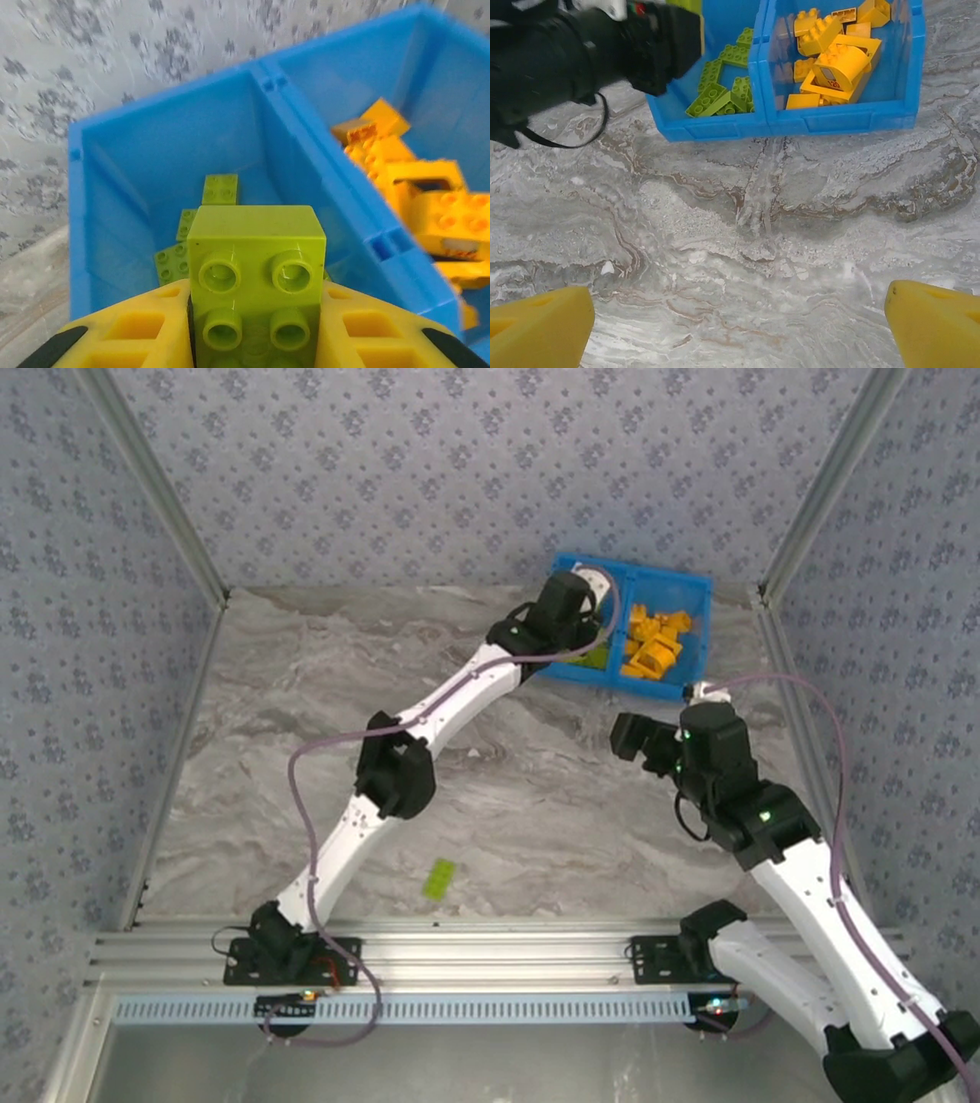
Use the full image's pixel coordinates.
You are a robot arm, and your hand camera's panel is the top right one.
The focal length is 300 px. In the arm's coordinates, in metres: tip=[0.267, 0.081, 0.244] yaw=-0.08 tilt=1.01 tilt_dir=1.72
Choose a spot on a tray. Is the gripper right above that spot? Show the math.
Tray: pixel (834, 119)
Where the gripper would land: (825, 334)
Error right in the image ≈ 0.049 m
Error up in the image ≈ 0.205 m
Image right, in the arm's axes = (cos(yaw), sin(yaw)) = (cos(-0.08), sin(-0.08)) = (0.997, -0.080)
Image up, in the arm's axes = (-sin(yaw), cos(yaw)) = (0.080, 0.997)
Move = error right × image right + error up × image up = 0.049 × (0.997, -0.080) + 0.205 × (0.080, 0.997) = (0.065, 0.200) m
Goal = tip + move = (0.267, 0.081) + (0.065, 0.200) = (0.332, 0.281) m
Distance to move = √(0.065² + 0.200²) = 0.210 m
Lined up (within 0.02 m)? 0.210 ≥ 0.02, so no
